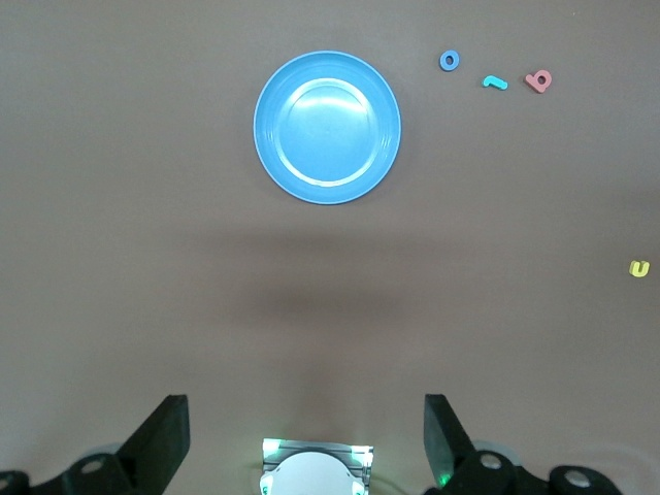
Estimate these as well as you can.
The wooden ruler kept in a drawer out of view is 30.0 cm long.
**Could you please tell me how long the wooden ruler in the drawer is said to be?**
The wooden ruler is said to be 30.0 cm long.

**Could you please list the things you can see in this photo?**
I can see a blue plate, a blue ring-shaped piece, a small turquoise piece, a pink piece with a hole, a yellow U-shaped piece, and parts of a black and white gripper on a greyish-brown surface.

**camera to the spot at pixel (105, 103) distance pls**
21.7 in

**Estimate how far from the lens the blue plate located at (328, 126) is.**
21.7 in

**In terms of depth, which comes first from the camera: the spot at pixel (170, 15) or the spot at pixel (592, 268)?**
the spot at pixel (170, 15)

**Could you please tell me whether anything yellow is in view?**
Yes, there is something yellow in view.

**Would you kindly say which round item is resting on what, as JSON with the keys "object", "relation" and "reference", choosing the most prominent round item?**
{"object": "blue plate", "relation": "on", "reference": "greyish-brown surface"}

**What's the camera depth reading for the spot at pixel (79, 151)?**
22.4 in

